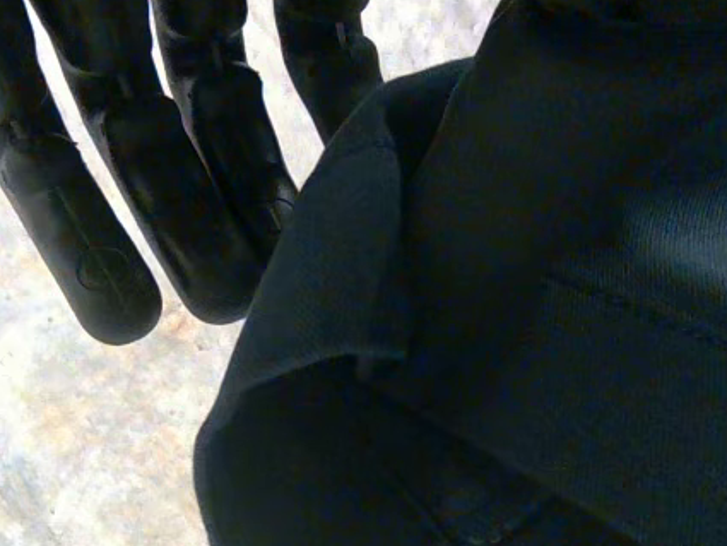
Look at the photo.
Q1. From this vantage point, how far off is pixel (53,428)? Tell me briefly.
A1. Roughly 23.2 inches.

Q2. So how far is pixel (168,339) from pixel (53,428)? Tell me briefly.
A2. Somewhere around 5.3 inches.

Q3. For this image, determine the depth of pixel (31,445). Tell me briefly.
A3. The depth is 23.1 inches.

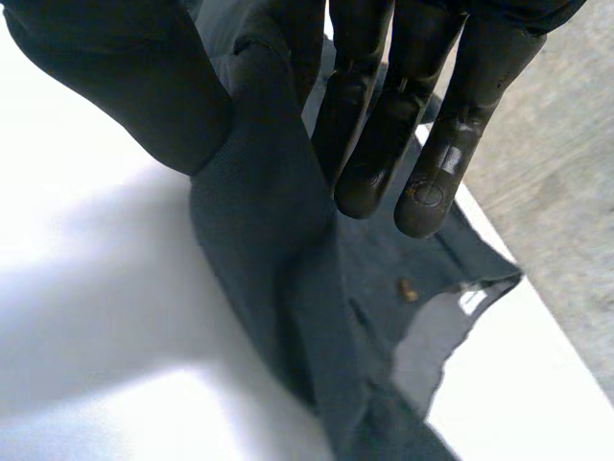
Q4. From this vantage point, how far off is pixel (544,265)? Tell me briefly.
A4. Roughly 23.5 inches.

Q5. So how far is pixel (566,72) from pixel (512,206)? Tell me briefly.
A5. Somewhere around 8.6 inches.

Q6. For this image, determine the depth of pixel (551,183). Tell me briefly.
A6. The depth is 23.3 inches.

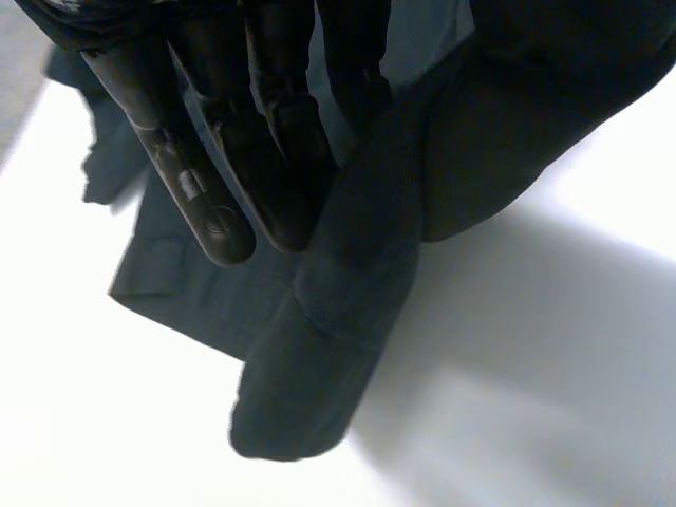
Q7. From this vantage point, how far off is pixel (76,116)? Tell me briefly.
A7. Roughly 22.0 inches.

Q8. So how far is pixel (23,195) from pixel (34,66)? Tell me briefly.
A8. Somewhere around 8.8 inches.

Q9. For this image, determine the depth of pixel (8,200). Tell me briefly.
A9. The depth is 22.7 inches.

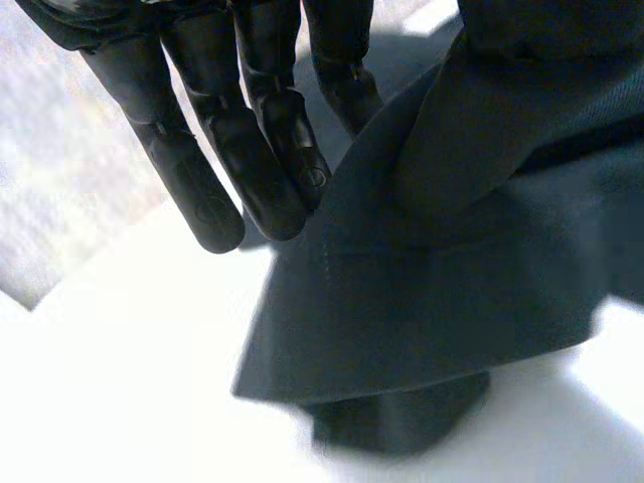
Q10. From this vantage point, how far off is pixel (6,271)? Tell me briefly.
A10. Roughly 21.4 inches.

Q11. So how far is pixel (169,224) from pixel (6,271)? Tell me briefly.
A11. Somewhere around 10.0 inches.

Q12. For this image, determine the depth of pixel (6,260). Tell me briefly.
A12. The depth is 21.2 inches.

